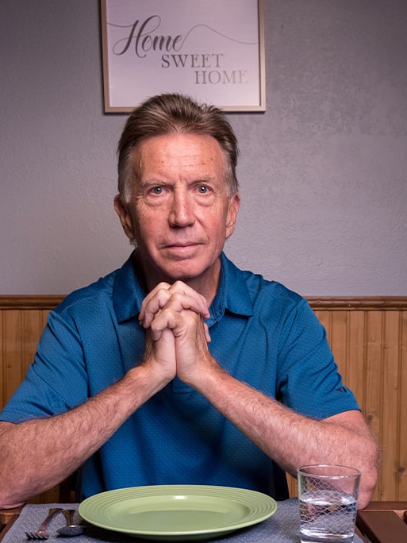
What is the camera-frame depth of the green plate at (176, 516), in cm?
115.5
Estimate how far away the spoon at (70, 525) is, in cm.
108.8
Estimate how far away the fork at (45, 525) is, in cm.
107.5
